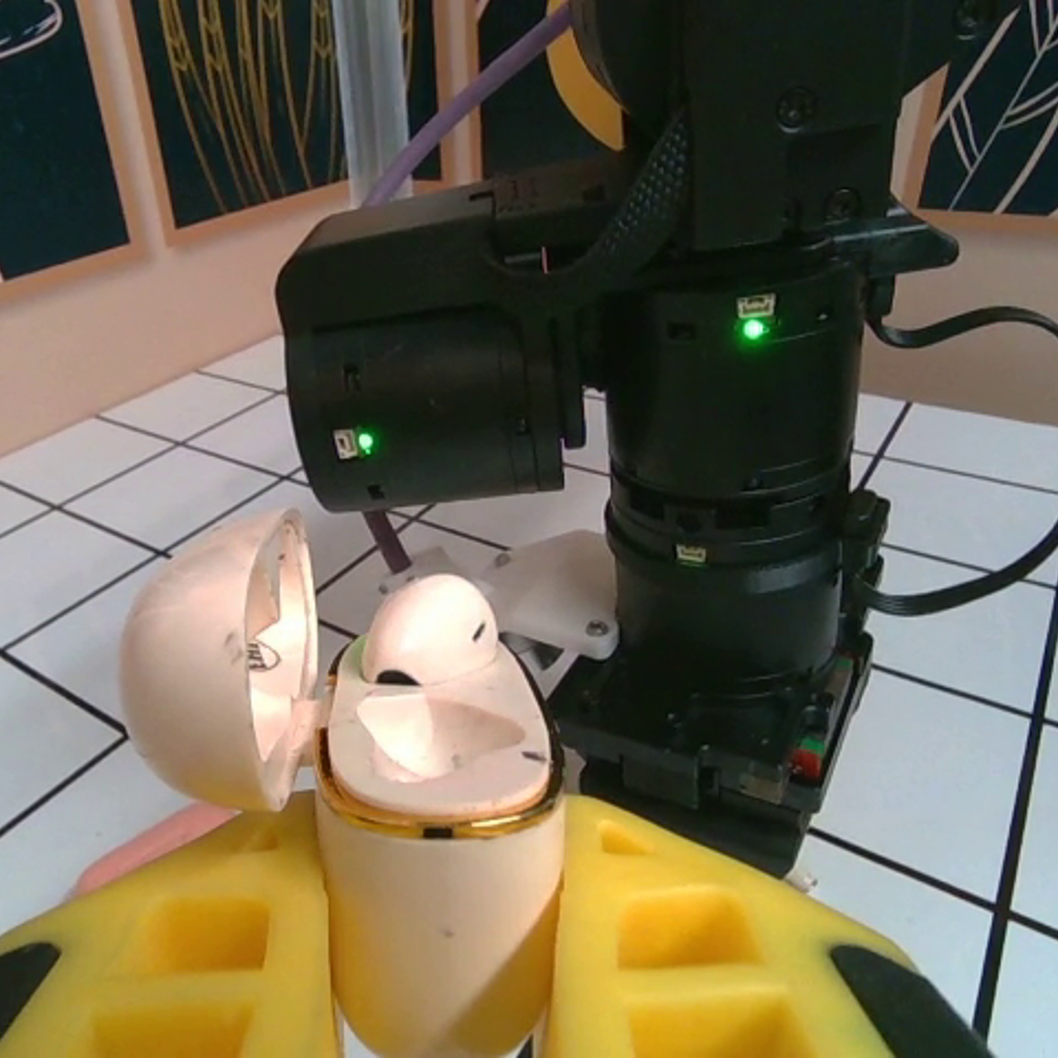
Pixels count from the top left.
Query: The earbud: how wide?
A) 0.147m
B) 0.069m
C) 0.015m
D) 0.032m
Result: C
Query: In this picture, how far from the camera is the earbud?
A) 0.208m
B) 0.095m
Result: B
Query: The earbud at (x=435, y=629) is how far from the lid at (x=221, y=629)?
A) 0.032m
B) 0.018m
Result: A
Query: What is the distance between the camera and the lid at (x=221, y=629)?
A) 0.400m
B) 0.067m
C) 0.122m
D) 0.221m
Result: B
